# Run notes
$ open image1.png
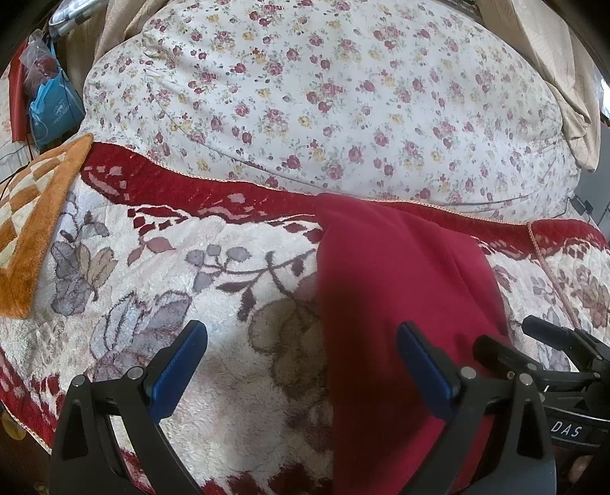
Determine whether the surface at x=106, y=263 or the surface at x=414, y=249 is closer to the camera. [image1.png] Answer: The surface at x=414, y=249 is nearer the lens.
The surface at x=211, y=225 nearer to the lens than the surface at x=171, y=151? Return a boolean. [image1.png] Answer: True
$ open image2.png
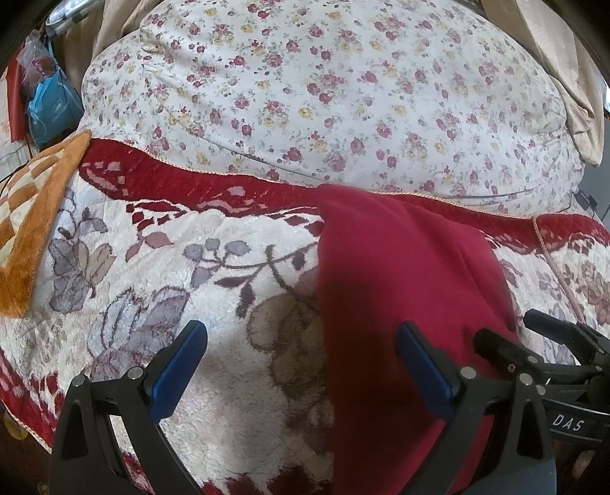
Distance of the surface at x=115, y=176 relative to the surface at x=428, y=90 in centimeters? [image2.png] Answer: I'd say 60.4 centimeters.
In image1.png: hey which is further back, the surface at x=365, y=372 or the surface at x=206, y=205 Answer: The surface at x=206, y=205 lies farther out.
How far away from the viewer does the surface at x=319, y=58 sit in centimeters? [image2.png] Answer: Roughly 31.9 centimeters.
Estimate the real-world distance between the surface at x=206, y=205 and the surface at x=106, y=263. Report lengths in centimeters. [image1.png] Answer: About 18.3 centimeters.
